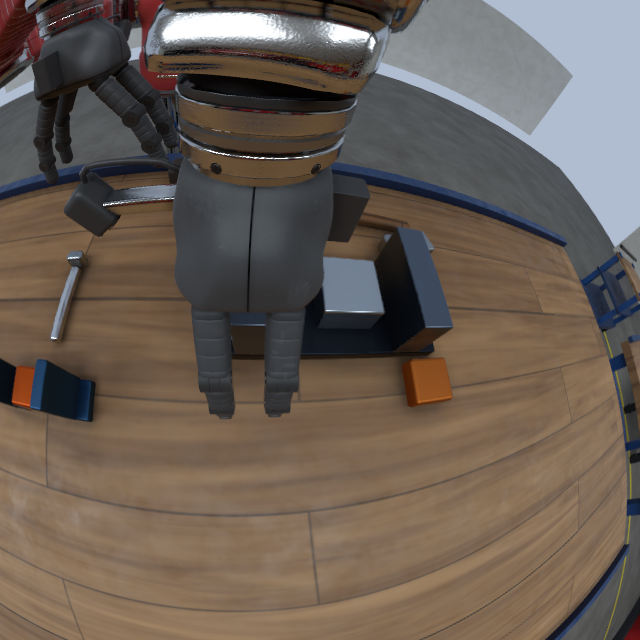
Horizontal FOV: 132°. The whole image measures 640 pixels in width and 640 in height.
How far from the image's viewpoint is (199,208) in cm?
8.1

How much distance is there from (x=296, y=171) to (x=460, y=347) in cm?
40.4

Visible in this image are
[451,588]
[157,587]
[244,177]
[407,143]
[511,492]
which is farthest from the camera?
[407,143]

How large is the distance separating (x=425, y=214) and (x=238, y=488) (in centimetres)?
57.2

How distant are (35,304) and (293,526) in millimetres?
472

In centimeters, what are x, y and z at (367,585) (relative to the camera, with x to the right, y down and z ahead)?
(5.7, 31.8, 22.3)

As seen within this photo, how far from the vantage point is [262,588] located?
202 mm

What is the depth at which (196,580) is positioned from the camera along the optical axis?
0.19 metres

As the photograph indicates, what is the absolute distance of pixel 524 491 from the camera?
1.021 ft

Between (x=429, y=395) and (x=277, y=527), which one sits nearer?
(x=277, y=527)

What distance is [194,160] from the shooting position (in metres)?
0.07

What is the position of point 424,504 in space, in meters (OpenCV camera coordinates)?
(0.133, 0.234, 0.282)

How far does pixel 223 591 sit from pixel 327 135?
15.34 inches

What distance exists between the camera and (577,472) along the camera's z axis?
34.5 cm

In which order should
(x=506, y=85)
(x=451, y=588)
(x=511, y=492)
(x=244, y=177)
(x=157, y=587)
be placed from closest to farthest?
(x=244, y=177)
(x=157, y=587)
(x=451, y=588)
(x=511, y=492)
(x=506, y=85)

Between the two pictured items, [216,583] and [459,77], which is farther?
[459,77]

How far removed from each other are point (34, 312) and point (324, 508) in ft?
1.58

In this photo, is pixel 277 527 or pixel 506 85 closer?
pixel 277 527

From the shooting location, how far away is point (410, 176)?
2.14 metres

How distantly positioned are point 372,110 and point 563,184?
598.2 cm

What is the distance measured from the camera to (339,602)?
0.679 feet

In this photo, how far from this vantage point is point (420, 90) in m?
4.19

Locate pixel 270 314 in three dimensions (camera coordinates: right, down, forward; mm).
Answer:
(-23, -3, 128)
